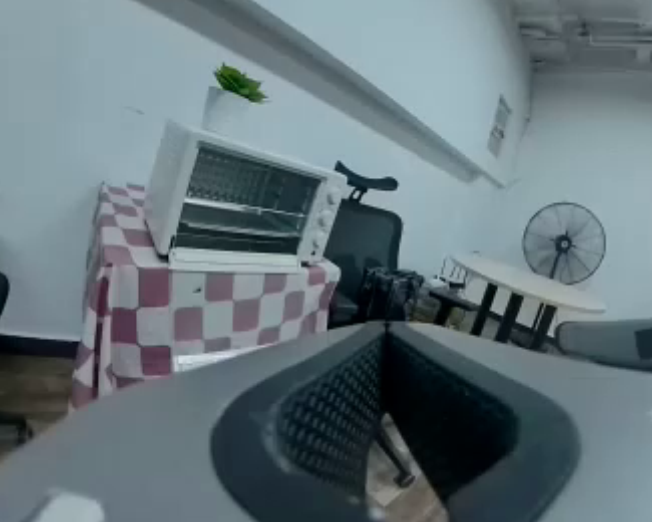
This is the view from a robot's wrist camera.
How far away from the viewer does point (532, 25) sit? Approx. 188.9 centimetres.
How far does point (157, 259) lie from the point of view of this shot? Approx. 59.8 centimetres.
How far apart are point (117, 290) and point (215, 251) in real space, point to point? Approx. 20.9 centimetres.
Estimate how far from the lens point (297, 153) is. Approx. 137.8 centimetres.
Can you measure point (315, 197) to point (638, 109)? Approx. 338.7 centimetres.
